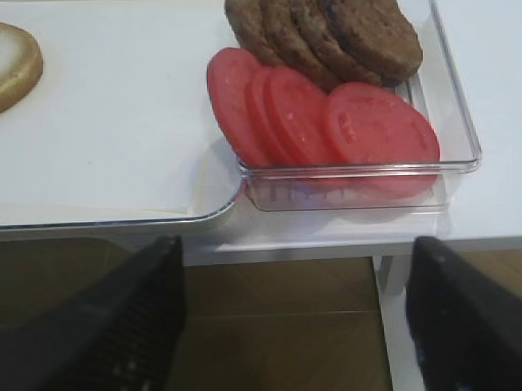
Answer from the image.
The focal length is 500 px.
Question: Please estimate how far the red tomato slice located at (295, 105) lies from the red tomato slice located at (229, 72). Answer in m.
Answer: 0.042 m.

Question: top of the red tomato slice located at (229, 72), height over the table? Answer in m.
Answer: 0.075 m.

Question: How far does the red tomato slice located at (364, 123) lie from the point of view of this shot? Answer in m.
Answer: 0.313 m.

